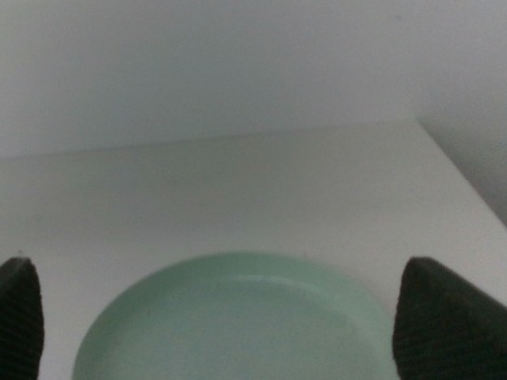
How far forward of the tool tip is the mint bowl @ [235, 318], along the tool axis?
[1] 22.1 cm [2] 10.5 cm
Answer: 1
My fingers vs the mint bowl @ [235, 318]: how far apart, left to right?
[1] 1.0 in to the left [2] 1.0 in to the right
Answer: 2
